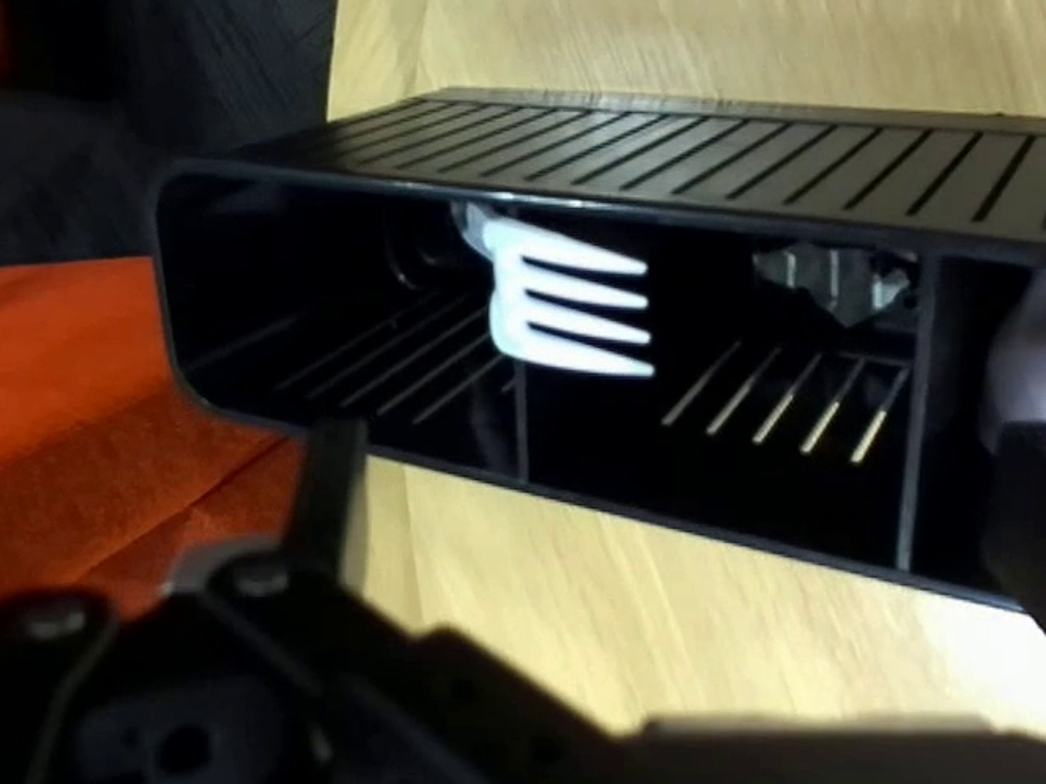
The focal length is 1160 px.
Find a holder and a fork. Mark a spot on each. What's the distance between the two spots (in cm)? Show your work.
Holder: pixel (826, 178), depth ≈ 20.2 cm
Fork: pixel (526, 298), depth ≈ 20.1 cm
Difference across the image ≈ 5.6 cm
Depth difference = 20.2 - 20.1 = 0.1 cm
Distance = √(difference across the image² + depth difference²) = √(5.6² + 0.1²) = 5.6 cm
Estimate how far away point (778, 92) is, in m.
0.280
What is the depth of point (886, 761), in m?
0.092
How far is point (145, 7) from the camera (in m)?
1.135
